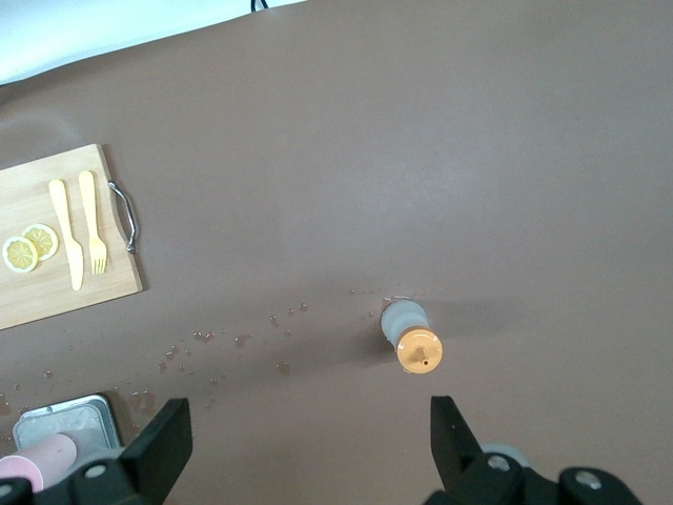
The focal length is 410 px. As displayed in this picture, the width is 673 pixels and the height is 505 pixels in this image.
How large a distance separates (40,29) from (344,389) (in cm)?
71.5

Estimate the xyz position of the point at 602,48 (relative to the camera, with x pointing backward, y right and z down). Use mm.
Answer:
(-599, 391, -305)

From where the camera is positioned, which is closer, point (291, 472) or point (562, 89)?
point (562, 89)

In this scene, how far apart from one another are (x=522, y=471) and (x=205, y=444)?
66.8 cm

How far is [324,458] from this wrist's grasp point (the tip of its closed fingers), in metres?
0.557

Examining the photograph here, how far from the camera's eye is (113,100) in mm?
637

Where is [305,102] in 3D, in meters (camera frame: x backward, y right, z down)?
(-0.624, -0.052, -0.233)

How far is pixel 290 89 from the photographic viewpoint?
24.56 inches

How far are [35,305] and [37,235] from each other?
113 millimetres

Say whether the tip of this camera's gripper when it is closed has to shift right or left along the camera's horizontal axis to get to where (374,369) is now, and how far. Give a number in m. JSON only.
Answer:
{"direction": "right", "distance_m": 0.067}

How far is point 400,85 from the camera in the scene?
61.6cm

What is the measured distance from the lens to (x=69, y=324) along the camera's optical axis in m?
0.660

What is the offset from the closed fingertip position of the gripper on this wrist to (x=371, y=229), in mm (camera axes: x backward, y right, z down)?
(-467, 61, -97)

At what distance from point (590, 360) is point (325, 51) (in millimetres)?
627

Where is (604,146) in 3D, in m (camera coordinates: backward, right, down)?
(-0.607, 0.399, -0.162)

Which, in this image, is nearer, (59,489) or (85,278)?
(59,489)

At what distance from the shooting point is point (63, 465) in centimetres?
59.2

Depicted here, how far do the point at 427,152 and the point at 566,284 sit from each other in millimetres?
295

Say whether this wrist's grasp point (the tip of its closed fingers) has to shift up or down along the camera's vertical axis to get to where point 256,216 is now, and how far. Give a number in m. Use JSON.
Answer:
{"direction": "up", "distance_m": 0.119}

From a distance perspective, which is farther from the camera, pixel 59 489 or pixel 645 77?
pixel 645 77

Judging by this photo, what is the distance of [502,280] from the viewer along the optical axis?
2.051 ft

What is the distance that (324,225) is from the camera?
63.3 centimetres

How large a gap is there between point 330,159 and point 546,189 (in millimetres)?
331

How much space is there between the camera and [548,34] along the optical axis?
60.1 centimetres

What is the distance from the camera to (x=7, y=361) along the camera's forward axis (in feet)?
2.190
